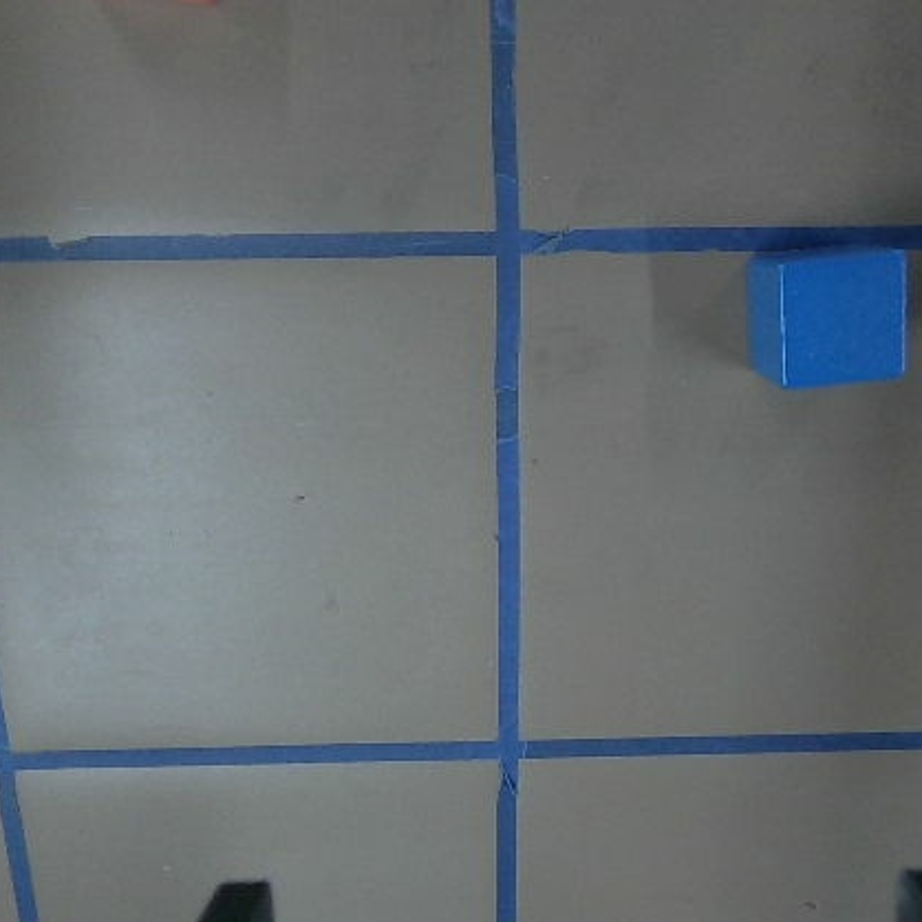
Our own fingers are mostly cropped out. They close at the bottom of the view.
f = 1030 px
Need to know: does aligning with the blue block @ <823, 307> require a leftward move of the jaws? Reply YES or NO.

NO

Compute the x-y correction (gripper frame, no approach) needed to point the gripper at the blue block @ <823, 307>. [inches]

Shift 4.3 in right and 4.6 in up.

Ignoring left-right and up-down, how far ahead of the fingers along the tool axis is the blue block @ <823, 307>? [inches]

About 9.7 in, forward only.

